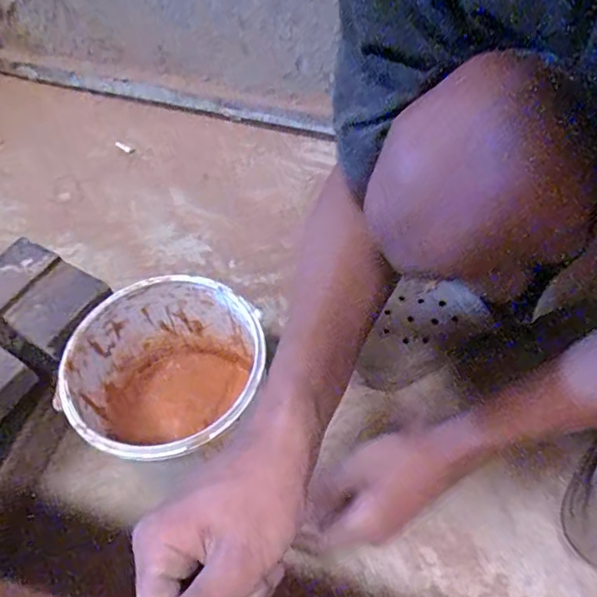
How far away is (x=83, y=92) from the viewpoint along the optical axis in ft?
3.26

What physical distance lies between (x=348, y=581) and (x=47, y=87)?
3.289 ft

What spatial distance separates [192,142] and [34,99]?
393mm

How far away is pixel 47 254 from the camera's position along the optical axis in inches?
20.29

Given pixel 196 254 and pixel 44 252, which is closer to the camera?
pixel 44 252

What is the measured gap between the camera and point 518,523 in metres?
0.55

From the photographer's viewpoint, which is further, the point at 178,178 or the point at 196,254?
the point at 178,178

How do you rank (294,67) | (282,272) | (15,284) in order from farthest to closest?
1. (294,67)
2. (282,272)
3. (15,284)

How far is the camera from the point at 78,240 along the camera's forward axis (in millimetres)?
794

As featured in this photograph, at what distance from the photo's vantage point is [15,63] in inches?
39.63

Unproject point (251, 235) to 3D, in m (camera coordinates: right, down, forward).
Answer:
(-0.071, -0.095, 0.788)

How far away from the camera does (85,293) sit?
49.0 centimetres

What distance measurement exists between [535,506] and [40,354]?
1.717 feet

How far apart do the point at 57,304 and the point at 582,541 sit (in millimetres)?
540

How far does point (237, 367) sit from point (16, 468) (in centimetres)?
25.2

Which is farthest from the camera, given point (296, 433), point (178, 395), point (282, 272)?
point (282, 272)

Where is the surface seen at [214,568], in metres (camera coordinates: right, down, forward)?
(-0.038, 0.122, 0.234)

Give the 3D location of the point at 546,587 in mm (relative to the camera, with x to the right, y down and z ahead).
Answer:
(244, 285, 513)

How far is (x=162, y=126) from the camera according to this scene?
91.9 cm

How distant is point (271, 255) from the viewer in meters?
0.76

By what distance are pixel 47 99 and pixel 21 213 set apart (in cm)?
32.1

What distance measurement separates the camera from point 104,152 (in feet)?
3.17

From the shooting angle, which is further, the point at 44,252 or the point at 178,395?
the point at 178,395
